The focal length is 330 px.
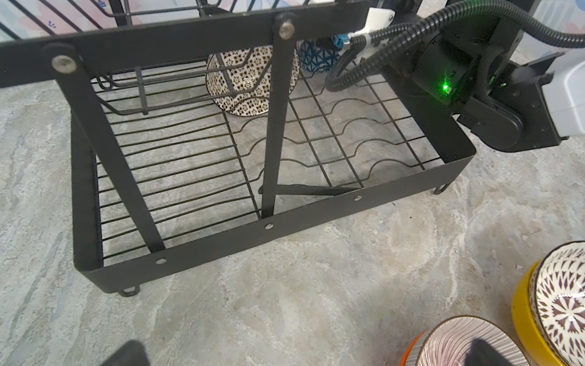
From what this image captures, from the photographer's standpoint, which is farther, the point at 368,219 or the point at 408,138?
the point at 408,138

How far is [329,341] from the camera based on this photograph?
31.8cm

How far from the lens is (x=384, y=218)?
39.3 cm

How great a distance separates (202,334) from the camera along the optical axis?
12.23 inches

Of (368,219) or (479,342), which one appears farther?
(368,219)

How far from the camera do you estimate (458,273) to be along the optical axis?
365 mm

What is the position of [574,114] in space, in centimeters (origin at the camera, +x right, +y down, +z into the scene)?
(22.9, -5.2, 25.2)

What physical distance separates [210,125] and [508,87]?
336mm

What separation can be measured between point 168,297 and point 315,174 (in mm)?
202

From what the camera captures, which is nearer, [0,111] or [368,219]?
[368,219]

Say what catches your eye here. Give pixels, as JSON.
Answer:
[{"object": "black-and-white patterned bowl", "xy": [246, 84]}, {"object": "black wire dish rack", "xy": [251, 231]}, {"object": "blue geometric bowl", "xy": [314, 53]}]

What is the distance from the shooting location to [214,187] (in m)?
0.387

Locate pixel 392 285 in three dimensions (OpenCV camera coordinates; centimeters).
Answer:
(10.8, 10.2, 35.1)

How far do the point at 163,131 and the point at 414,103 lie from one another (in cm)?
33.3

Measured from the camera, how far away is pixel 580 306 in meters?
0.316

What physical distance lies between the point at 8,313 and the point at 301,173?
30.6cm

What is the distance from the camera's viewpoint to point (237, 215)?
37.2 cm

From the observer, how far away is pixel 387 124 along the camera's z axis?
46.0 centimetres
